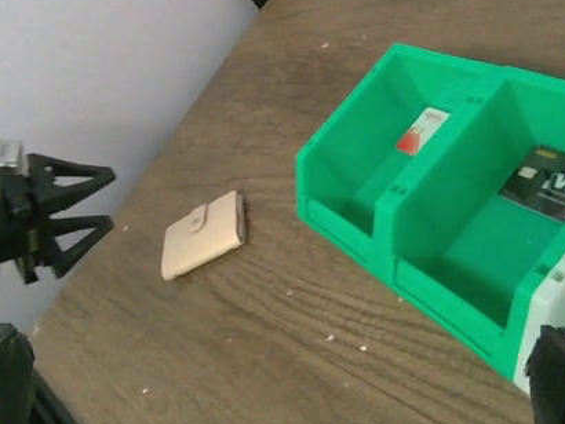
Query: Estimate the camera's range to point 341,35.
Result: about 698 mm
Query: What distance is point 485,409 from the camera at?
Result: about 357 mm
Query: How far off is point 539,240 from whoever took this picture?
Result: about 391 mm
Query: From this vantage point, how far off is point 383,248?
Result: about 403 mm
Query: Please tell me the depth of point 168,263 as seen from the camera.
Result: about 611 mm
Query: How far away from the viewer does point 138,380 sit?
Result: about 562 mm
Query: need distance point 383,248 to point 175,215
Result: about 355 mm
